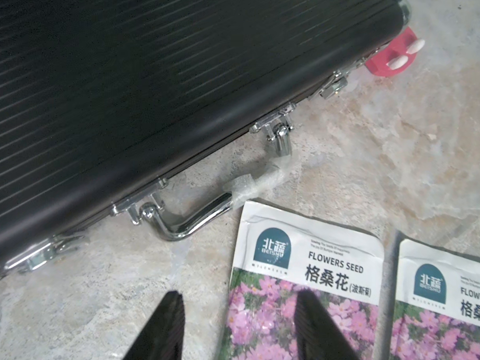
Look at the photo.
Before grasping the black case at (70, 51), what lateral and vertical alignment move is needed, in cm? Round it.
left: 9 centimetres, then up: 7 centimetres
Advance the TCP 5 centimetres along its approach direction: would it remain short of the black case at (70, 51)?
yes
